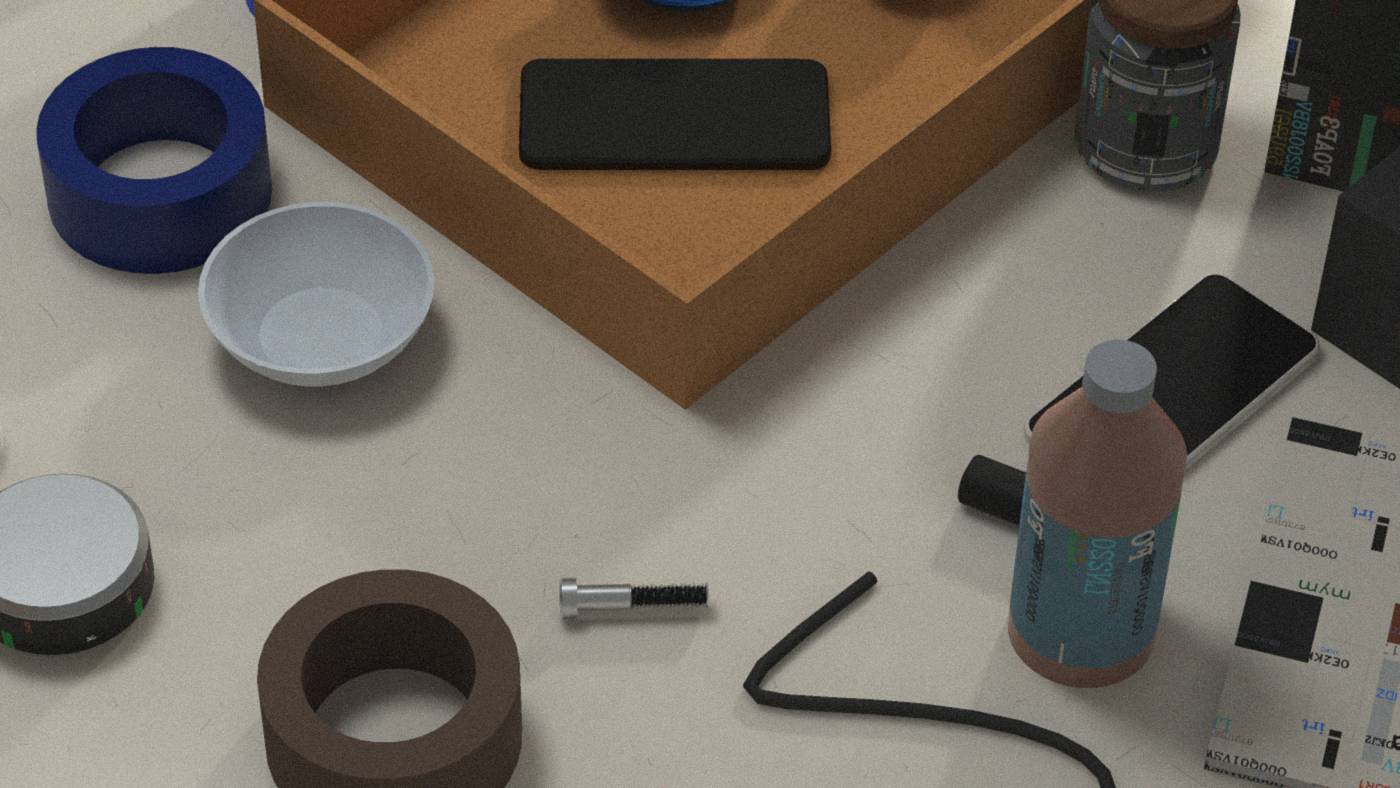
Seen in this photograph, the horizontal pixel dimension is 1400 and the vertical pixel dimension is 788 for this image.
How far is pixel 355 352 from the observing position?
177.0 cm

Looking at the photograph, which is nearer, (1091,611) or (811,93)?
(1091,611)

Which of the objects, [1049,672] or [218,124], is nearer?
[1049,672]

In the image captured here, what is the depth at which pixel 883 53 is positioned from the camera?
1.92 meters

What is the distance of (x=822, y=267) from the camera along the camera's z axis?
5.844 feet

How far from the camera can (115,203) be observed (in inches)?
69.80

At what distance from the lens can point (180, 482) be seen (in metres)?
1.72

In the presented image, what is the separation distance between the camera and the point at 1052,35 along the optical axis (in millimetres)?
1834

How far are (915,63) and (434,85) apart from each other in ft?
0.82

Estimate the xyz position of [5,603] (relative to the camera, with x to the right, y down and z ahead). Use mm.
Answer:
(-309, 93, 1627)

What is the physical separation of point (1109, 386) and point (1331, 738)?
0.690ft

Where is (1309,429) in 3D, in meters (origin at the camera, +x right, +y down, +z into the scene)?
(0.290, 0.017, 1.738)

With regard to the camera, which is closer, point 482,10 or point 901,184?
point 901,184

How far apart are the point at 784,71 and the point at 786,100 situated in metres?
0.02

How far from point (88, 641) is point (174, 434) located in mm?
135

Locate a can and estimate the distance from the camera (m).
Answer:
[70, 564], 1.641 m

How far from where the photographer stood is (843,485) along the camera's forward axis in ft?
5.66

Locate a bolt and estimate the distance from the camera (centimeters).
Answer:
(625, 596), 166.0 centimeters

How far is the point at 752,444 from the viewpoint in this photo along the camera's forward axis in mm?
1740
